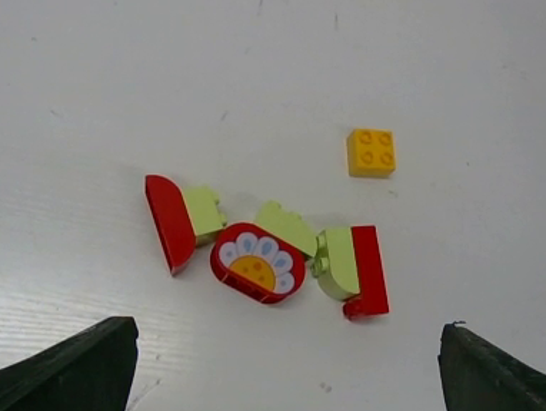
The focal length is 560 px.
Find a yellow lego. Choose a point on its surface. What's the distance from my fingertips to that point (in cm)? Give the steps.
Where the fingertips would meet: at (284, 334), depth ≈ 14.9 cm
Yellow lego: at (372, 155), depth ≈ 42.1 cm
Ahead = object depth − fingertip depth = 42.1 − 14.9 = 27.2 cm
Right of the fingertips ≈ 5.5 cm
Down from the fingertips ≈ -10.4 cm
Distance = √(ahead² + right² + down²) = √(27.2² + 5.5² + (-10.4)²) = 29.6 cm
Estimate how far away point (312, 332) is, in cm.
40.3
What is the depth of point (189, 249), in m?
0.36
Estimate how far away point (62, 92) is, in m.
0.39
